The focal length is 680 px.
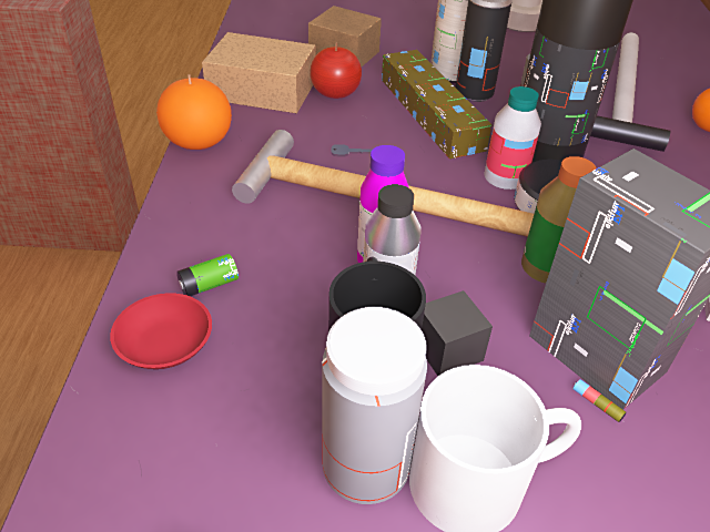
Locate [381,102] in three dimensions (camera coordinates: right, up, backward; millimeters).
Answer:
(34, 216, -897)

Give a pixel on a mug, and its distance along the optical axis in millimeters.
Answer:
(485,437), 521 millimeters

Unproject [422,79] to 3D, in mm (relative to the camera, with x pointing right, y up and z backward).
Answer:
(86, 239, -867)

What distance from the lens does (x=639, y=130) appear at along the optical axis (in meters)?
0.824

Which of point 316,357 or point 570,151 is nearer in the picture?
point 316,357

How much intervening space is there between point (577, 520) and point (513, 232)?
1.008 feet

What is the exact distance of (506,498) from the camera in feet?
1.439

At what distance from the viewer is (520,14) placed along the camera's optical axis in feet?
3.440

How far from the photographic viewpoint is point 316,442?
52.3cm

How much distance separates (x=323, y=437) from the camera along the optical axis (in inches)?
18.37

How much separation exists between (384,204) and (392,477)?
21.5 centimetres

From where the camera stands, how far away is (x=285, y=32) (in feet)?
3.399

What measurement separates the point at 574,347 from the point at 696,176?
0.365 metres

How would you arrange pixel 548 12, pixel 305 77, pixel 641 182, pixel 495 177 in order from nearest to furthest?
1. pixel 641 182
2. pixel 548 12
3. pixel 495 177
4. pixel 305 77

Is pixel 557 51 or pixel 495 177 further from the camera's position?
pixel 495 177

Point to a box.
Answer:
(261,71)

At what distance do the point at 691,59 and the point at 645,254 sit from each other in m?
0.705

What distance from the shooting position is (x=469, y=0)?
830 mm

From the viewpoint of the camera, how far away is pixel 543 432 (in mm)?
437

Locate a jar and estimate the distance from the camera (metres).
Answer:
(371, 402), 0.399 metres

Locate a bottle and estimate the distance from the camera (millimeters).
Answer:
(513, 139), 724 millimeters
